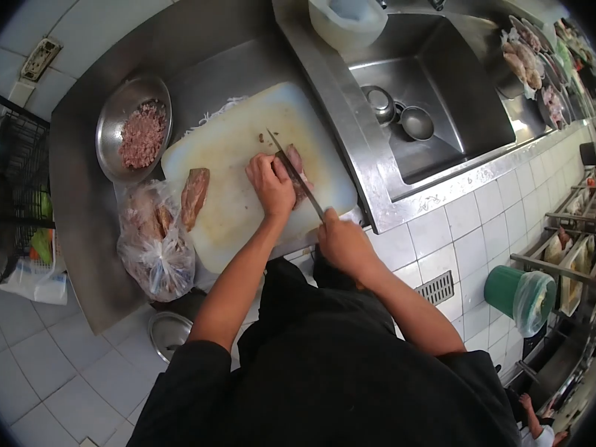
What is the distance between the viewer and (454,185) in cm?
41.5

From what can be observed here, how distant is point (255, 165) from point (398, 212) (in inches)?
11.68

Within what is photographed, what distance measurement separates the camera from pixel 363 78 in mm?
715

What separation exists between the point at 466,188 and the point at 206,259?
629 mm

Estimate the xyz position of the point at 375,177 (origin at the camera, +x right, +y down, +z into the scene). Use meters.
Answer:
(0.152, -0.090, 0.425)

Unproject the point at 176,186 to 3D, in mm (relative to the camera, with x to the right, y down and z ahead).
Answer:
(-292, -91, 491)

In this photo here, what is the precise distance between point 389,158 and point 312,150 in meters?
0.168

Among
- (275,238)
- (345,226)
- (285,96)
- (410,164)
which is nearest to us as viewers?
(345,226)

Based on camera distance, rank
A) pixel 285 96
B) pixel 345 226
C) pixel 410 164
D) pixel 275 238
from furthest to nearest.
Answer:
pixel 410 164 > pixel 285 96 > pixel 275 238 > pixel 345 226

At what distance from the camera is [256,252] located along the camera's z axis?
381 millimetres

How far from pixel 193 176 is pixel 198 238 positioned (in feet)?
0.487

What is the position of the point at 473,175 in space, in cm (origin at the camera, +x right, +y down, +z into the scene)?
(41.3, -11.5, 41.0)

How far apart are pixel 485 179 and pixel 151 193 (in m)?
0.797

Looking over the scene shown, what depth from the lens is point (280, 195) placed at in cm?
42.4

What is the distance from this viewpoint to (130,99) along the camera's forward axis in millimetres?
438

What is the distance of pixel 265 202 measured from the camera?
436mm

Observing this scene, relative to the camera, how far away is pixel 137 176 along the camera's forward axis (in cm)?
47.0

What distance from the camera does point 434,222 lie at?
1.217m

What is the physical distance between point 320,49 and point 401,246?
1.165 m

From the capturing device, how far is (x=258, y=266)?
1.219 ft

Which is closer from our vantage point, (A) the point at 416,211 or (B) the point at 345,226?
(B) the point at 345,226

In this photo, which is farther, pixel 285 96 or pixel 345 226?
pixel 285 96
